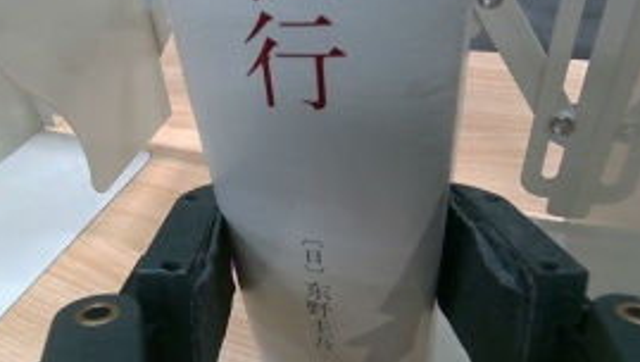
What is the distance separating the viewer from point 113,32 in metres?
0.233

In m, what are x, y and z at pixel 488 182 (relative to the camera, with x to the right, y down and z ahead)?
(0.085, 0.001, 0.266)

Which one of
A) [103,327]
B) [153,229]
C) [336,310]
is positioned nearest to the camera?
[103,327]

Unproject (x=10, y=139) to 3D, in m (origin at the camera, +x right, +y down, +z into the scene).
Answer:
(-0.184, -0.025, 0.298)

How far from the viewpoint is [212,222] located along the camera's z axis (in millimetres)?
86

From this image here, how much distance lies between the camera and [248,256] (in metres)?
0.086

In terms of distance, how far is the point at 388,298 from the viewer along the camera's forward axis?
0.281ft

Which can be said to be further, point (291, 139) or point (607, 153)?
point (607, 153)

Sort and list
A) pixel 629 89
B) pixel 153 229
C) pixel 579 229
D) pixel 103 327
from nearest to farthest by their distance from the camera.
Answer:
pixel 103 327 < pixel 629 89 < pixel 579 229 < pixel 153 229

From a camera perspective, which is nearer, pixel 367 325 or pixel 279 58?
pixel 279 58

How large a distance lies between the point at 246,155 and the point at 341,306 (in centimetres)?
3.0

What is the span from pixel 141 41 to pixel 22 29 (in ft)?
0.235

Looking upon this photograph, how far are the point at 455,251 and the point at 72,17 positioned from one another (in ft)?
0.621

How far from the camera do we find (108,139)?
0.237 meters

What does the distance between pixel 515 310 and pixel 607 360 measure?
0.013 meters

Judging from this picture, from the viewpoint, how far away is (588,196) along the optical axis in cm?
21.2

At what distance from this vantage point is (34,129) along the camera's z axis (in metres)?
0.314

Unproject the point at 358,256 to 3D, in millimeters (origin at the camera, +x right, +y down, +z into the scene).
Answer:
(6, 12, 80)

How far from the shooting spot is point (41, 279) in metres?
0.224

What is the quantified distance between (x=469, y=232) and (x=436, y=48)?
34mm

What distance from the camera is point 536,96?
0.205 m

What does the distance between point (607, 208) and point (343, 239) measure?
157 millimetres
